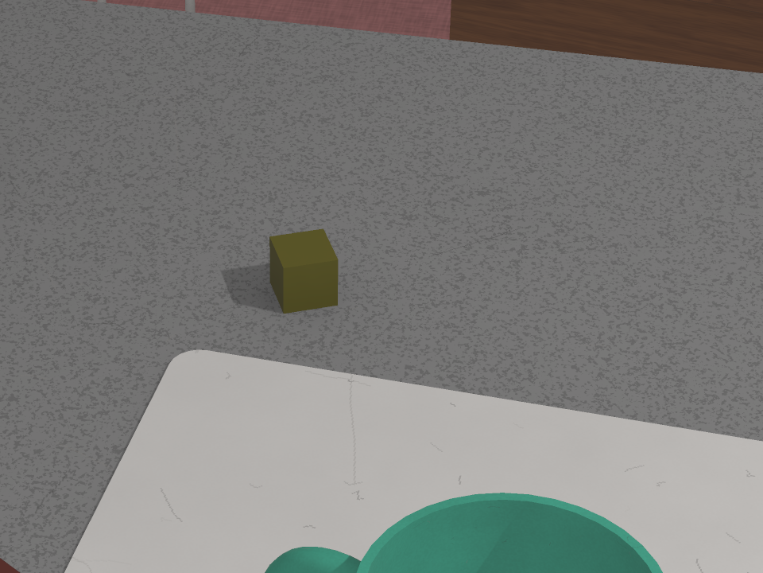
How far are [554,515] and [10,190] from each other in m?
0.36

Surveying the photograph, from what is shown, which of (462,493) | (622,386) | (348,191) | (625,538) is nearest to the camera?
(625,538)

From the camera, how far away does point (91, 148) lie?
3.057 feet

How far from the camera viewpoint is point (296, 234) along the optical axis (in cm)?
84.6

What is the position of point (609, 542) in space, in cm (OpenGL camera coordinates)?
(6.4, -7.2, -62.1)

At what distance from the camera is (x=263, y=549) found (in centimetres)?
73.3

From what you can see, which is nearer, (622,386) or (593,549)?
(593,549)

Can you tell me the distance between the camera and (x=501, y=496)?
2.063 feet

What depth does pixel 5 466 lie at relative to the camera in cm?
76.5

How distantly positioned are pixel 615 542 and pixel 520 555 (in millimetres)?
33

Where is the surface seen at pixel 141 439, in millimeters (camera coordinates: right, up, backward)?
(-85, -54, -777)

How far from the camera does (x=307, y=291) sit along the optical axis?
838 millimetres

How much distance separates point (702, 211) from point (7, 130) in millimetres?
297

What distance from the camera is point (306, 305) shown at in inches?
33.14

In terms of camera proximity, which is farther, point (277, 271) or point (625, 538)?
point (277, 271)

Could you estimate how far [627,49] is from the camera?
4.712 feet

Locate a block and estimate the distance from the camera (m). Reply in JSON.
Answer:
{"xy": [304, 270], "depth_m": 0.832}

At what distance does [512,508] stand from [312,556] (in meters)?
0.06
